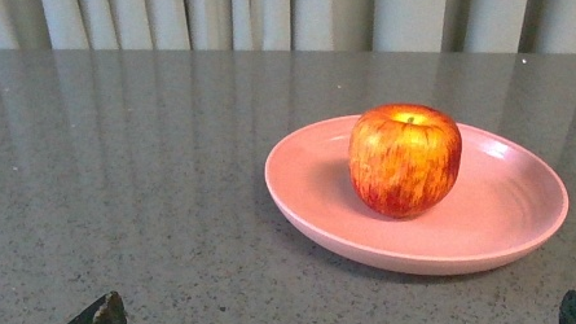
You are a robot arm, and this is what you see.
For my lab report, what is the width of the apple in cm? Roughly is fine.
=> 7 centimeters
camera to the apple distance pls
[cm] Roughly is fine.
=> 30 centimeters
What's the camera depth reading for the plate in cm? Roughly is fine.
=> 33 centimeters
